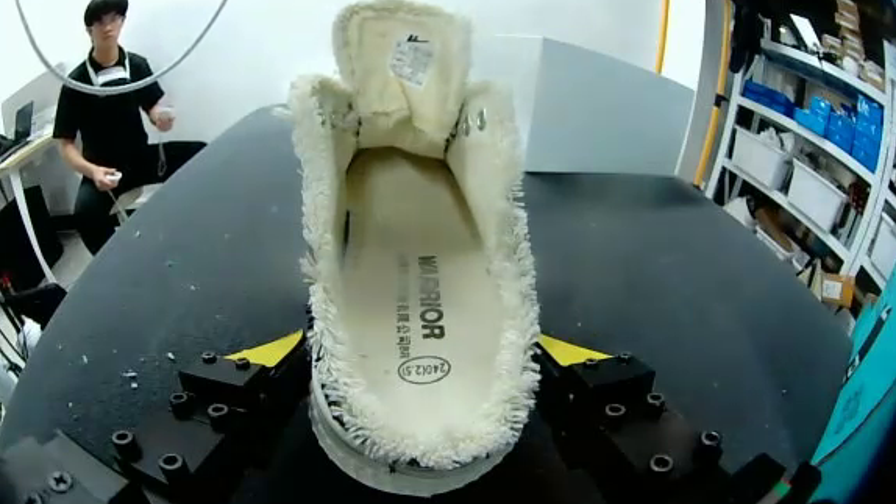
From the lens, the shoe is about 15 cm away.
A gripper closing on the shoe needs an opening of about 7 cm.
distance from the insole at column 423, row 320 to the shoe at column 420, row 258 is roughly 3 cm
